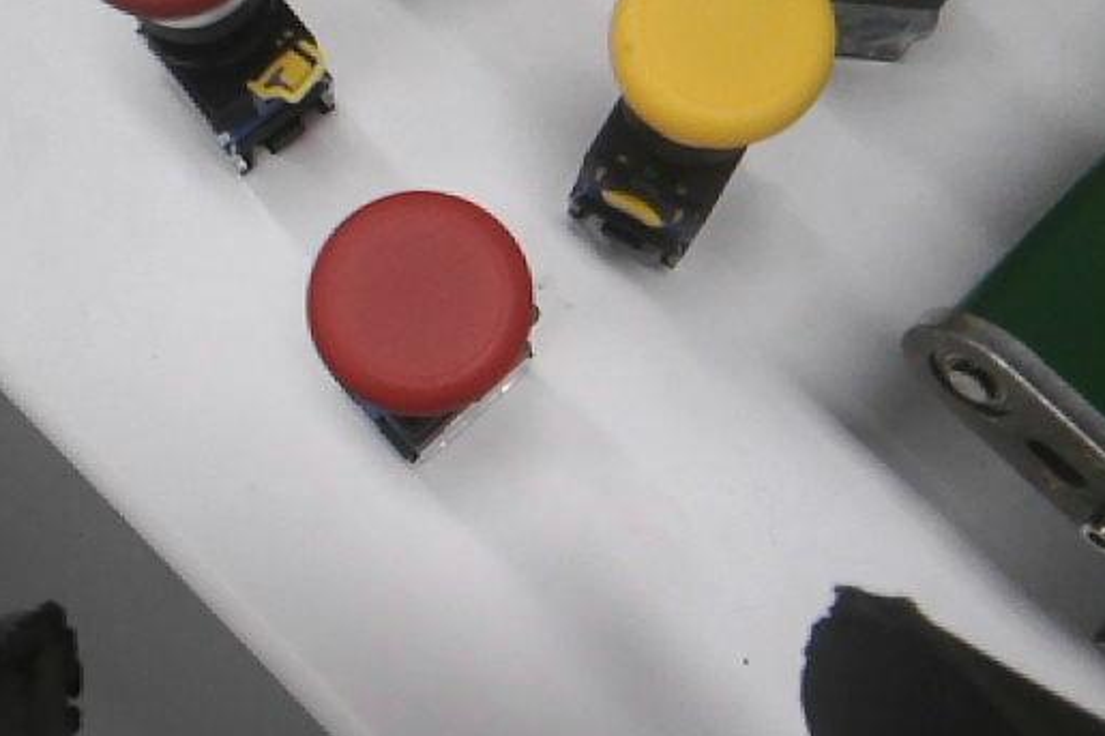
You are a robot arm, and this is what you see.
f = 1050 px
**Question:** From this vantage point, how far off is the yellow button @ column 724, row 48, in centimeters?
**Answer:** 17.7

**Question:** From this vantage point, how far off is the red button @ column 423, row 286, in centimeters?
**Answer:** 17.5

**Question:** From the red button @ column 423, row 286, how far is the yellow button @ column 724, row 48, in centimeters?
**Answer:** 6.4

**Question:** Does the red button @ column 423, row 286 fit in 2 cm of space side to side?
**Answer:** no

